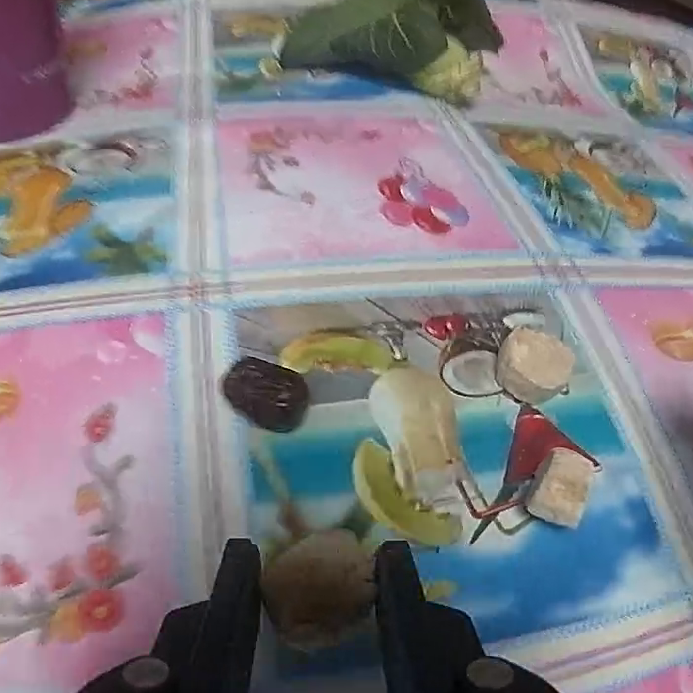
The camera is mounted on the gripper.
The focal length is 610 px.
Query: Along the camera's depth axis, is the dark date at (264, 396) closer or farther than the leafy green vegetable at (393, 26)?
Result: Closer.
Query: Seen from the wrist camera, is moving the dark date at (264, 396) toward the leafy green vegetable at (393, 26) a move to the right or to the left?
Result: Right.
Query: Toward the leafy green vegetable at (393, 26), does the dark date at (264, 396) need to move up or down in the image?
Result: Up.
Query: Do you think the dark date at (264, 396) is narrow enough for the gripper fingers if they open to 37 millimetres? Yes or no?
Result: Yes.
